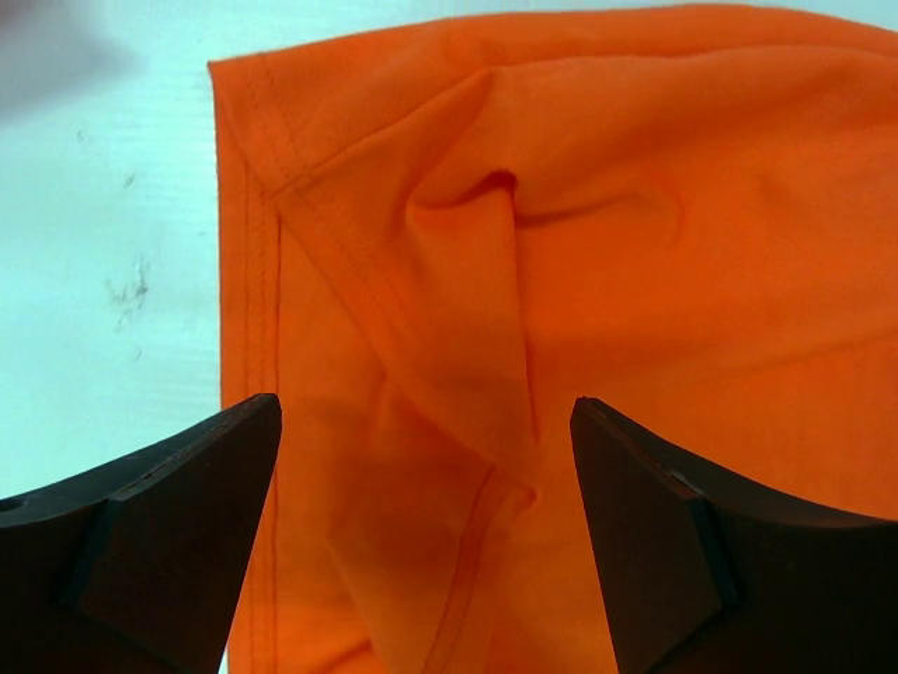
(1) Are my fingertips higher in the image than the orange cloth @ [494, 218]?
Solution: no
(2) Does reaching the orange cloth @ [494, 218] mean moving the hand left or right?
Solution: right
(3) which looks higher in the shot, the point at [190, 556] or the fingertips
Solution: the fingertips
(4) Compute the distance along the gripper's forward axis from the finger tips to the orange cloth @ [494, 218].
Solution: 4.8 cm
